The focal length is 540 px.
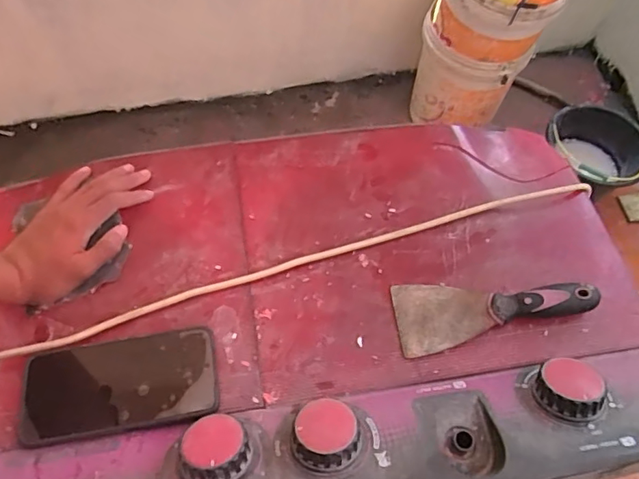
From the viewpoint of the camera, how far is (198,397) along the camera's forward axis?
0.470m

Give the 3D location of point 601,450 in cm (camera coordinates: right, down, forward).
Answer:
(22.2, 16.7, 42.4)

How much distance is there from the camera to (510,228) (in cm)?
58.6

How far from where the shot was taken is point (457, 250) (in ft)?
1.844

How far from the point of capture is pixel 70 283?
51.3 cm

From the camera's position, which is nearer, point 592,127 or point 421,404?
point 421,404

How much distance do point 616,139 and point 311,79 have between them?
1007mm

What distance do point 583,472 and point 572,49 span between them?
1937 mm

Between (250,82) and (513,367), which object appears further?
(250,82)

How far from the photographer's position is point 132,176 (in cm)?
58.7

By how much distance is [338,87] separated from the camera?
1.954 m

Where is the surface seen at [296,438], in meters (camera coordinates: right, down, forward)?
(-0.018, 0.157, 0.422)

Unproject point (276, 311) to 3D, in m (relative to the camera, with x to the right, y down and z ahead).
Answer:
(-0.042, 0.070, 0.522)

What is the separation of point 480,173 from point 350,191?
0.155 m

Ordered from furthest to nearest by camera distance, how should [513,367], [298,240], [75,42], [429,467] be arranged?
1. [75,42]
2. [298,240]
3. [513,367]
4. [429,467]

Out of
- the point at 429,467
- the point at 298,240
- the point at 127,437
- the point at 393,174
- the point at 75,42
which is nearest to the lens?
the point at 429,467

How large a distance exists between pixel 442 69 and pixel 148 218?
1232 mm

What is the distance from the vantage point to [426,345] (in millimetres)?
511

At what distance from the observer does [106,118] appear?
180.0 cm

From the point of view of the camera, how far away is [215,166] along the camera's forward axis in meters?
0.610

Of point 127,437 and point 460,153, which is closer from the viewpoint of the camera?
point 127,437

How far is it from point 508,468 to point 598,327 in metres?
0.197

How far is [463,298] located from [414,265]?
58 millimetres
